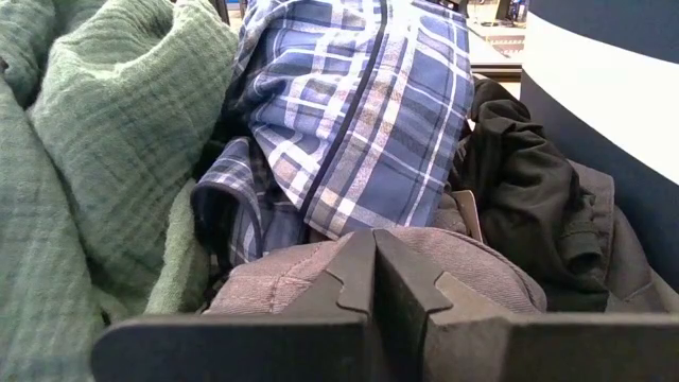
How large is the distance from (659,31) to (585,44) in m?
0.09

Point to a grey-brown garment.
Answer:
[425,255]

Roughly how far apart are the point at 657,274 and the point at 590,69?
0.17 m

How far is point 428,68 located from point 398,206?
6.9 cm

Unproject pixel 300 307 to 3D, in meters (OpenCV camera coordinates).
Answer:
(-0.007, 0.020, 0.060)

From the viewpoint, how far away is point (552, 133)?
369mm

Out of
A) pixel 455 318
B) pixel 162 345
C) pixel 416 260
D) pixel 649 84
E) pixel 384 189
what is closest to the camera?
pixel 162 345

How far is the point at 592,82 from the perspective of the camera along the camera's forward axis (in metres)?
0.29

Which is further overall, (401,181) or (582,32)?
(582,32)

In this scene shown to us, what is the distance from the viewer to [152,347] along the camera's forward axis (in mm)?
33

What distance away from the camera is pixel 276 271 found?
9.6cm

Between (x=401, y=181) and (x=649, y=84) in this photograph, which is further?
(x=649, y=84)

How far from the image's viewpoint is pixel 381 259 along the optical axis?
0.09m

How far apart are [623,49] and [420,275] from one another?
27.8cm

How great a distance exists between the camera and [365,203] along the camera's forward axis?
141 millimetres

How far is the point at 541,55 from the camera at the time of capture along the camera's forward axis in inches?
14.95

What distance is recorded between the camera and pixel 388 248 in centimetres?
8.8

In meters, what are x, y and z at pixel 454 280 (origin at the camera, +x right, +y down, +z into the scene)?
(0.024, 0.018, 0.070)
